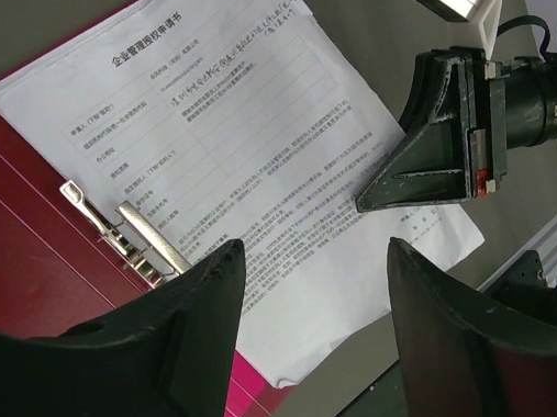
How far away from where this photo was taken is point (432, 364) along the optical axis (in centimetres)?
8.9

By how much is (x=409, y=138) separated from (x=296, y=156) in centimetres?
11.7

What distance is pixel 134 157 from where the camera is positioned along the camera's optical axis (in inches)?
12.23

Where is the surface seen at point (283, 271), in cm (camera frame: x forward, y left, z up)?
(37.1, -0.5, -5.4)

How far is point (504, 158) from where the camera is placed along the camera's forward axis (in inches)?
10.93

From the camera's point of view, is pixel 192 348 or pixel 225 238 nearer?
pixel 192 348

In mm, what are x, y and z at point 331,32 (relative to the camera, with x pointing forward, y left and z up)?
(406, -51, 171)

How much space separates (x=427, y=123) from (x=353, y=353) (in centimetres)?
23.9

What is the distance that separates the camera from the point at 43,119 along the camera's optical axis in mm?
283

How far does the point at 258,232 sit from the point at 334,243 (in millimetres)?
80

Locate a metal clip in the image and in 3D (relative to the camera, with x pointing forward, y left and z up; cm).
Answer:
[120, 232], at (30.4, 10.8, -1.6)

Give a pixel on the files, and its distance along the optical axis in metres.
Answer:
(242, 116), 0.354 metres

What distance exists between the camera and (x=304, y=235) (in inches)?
15.07

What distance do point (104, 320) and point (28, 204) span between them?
23.4 cm

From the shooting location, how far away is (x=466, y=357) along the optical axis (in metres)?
0.068

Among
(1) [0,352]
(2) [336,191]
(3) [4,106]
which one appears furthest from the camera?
(2) [336,191]

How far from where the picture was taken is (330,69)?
15.64 inches

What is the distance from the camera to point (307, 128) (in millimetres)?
387

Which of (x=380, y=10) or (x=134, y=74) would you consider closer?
(x=134, y=74)
